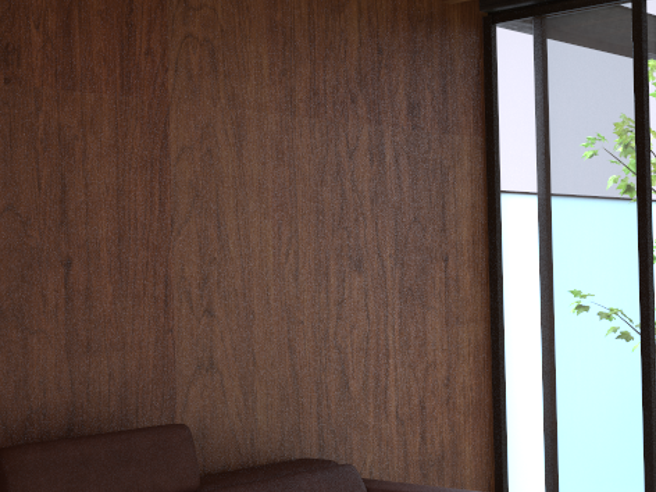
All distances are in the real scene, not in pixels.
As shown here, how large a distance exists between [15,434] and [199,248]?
86 centimetres

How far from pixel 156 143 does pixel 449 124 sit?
4.90 ft

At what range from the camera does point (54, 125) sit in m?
3.70

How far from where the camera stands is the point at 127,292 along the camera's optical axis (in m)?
3.86

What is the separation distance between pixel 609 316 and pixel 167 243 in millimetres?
1827

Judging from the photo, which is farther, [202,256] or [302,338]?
[302,338]

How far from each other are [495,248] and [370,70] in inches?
38.7

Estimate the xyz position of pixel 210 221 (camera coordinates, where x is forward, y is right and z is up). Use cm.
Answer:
(411, -38, 8)

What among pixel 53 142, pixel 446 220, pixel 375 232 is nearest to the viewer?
pixel 53 142

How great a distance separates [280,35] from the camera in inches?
172

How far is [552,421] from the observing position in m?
4.97

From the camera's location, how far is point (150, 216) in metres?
3.94

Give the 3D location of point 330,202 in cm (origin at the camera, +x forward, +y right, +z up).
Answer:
(451, 1, 16)

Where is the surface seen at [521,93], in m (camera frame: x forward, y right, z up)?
(5.08, 0.81, 0.63)

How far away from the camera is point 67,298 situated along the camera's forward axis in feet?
12.2

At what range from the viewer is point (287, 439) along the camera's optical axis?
14.1 feet

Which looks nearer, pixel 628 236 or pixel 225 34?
pixel 225 34

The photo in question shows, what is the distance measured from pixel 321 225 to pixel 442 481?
1.21 meters

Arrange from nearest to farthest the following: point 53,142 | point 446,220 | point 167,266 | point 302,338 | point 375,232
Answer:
point 53,142 < point 167,266 < point 302,338 < point 375,232 < point 446,220

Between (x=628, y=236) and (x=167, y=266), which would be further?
(x=628, y=236)

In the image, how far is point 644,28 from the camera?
467 cm

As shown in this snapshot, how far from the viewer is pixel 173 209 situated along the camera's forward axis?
400 cm

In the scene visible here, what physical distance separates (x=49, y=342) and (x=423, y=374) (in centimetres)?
169
